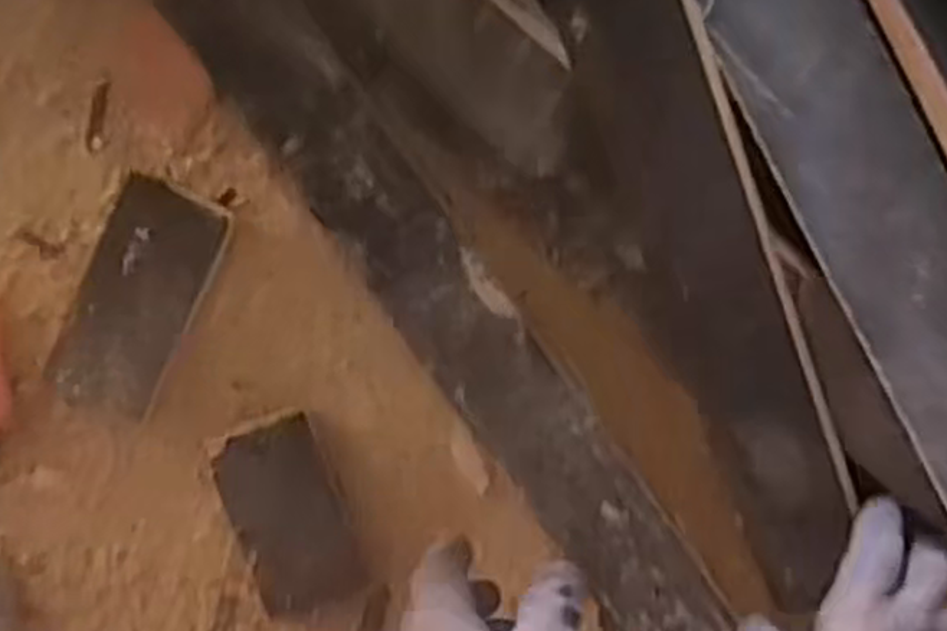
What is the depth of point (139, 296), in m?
0.587
